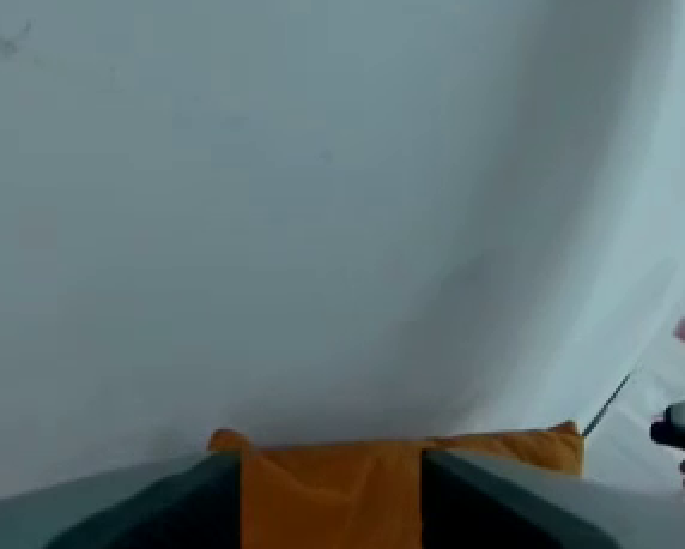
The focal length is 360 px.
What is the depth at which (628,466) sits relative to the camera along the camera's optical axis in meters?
0.719

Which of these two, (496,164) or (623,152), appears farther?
(623,152)

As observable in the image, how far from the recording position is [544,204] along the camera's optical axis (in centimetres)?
27.6

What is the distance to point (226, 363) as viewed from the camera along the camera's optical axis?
0.592ft

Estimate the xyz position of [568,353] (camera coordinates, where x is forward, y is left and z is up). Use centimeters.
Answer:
(54.2, -37.6, -13.0)

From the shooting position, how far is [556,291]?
1.239 ft

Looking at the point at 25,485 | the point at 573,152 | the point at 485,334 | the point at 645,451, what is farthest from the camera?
the point at 645,451

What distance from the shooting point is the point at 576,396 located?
0.772 meters

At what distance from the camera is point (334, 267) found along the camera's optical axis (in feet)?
0.620

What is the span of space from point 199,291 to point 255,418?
0.329 ft

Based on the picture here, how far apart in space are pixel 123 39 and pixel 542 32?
230 millimetres

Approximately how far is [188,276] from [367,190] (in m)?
0.095

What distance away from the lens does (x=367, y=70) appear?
0.147m

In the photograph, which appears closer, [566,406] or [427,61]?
[427,61]

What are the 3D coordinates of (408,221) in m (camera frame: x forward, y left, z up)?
(0.203, -0.037, 0.030)

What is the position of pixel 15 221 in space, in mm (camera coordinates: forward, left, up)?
(101, 116, 19)

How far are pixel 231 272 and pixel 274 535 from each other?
0.491 ft

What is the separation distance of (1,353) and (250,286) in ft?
0.380

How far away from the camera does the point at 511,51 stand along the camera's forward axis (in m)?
0.183

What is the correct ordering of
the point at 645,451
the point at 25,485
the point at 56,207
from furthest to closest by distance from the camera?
the point at 645,451
the point at 25,485
the point at 56,207

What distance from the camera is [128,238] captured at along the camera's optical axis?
0.127m

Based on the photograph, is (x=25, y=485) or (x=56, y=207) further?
(x=25, y=485)

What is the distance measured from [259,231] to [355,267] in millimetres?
61
